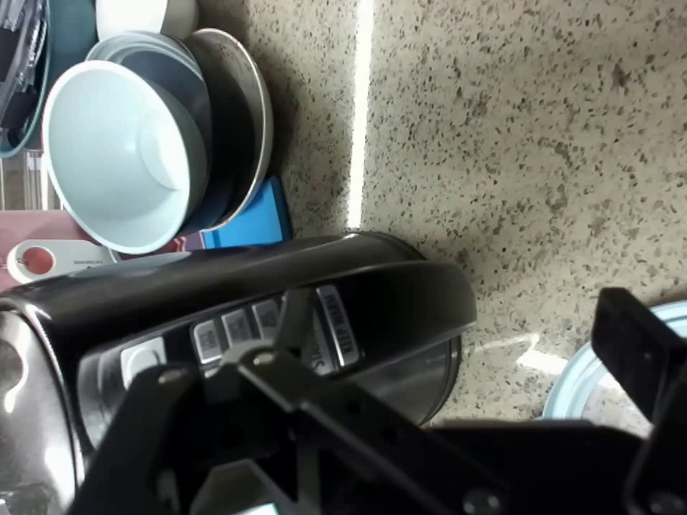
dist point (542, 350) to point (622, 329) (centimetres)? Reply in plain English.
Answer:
Roughly 18 cm.
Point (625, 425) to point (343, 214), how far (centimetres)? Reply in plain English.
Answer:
Somewhere around 24 cm.
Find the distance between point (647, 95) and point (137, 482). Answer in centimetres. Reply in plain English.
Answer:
30 cm or so.
